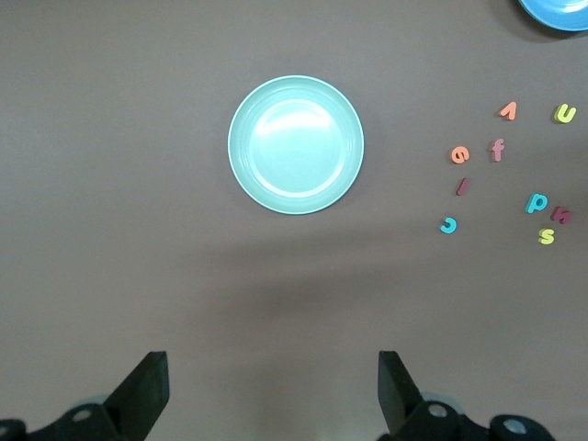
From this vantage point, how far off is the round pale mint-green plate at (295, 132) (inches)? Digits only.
20.9
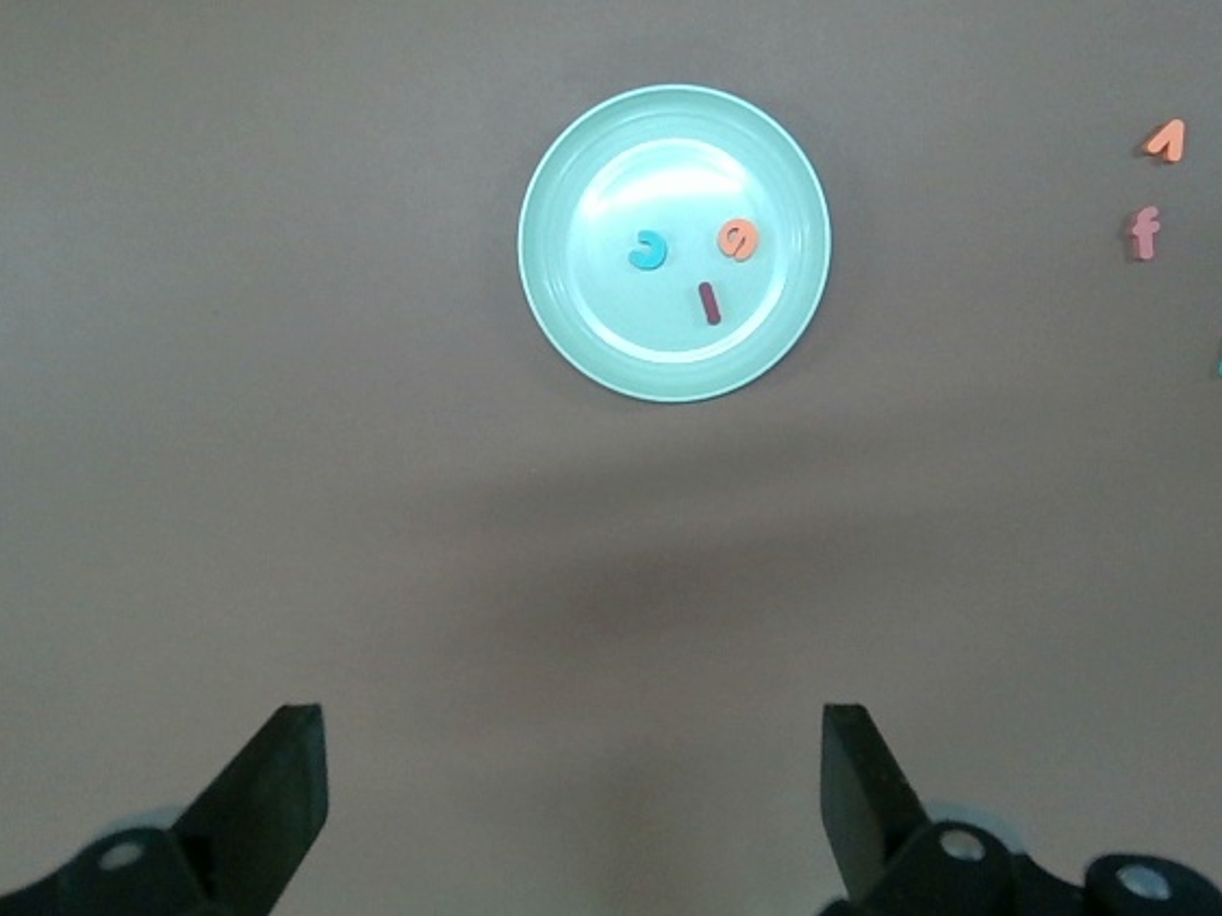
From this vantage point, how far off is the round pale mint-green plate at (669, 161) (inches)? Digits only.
21.3
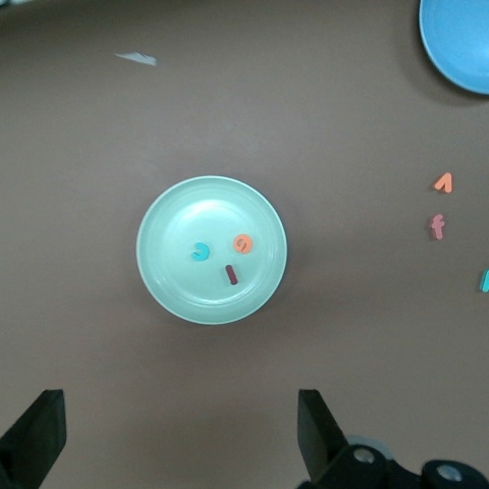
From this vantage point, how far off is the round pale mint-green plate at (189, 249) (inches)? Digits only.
21.3
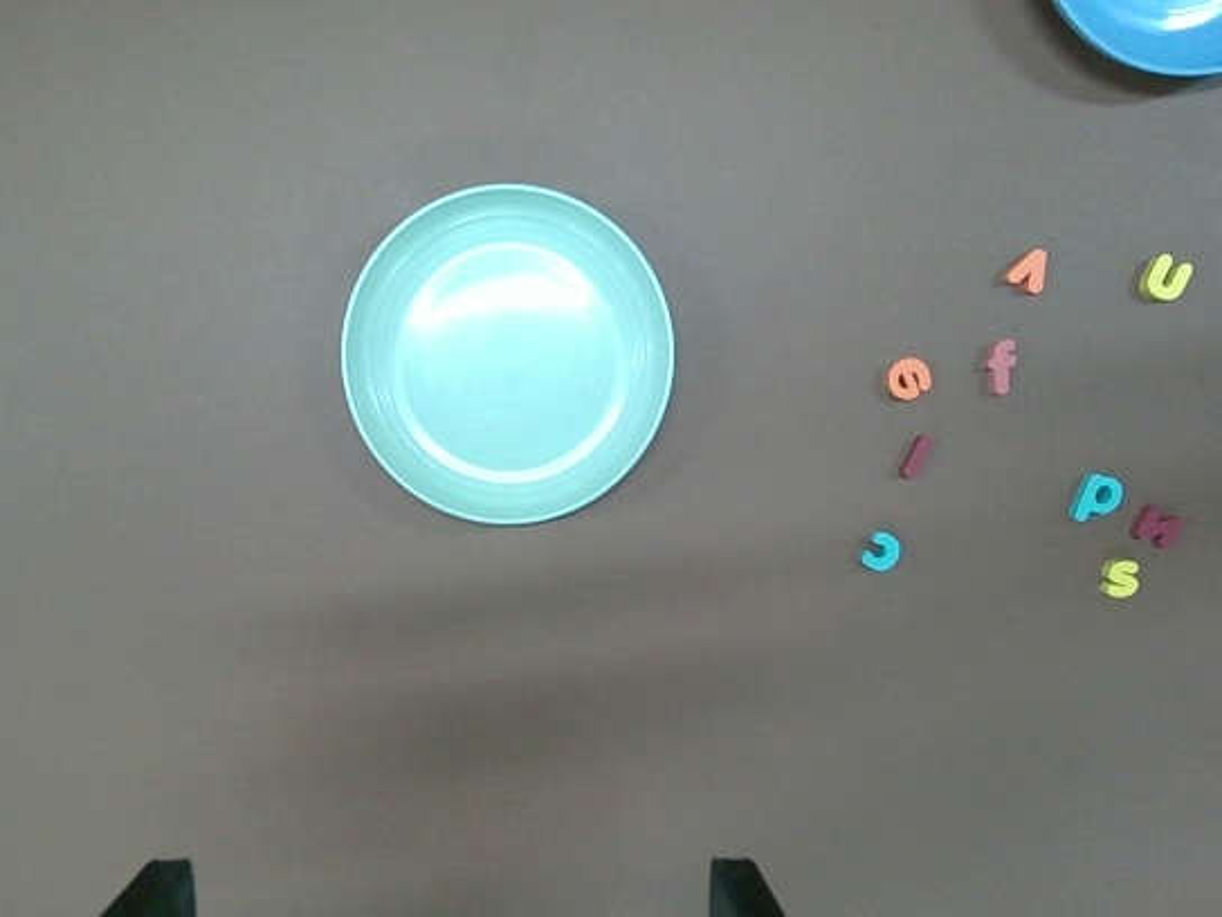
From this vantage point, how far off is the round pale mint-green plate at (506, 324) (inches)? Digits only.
20.9
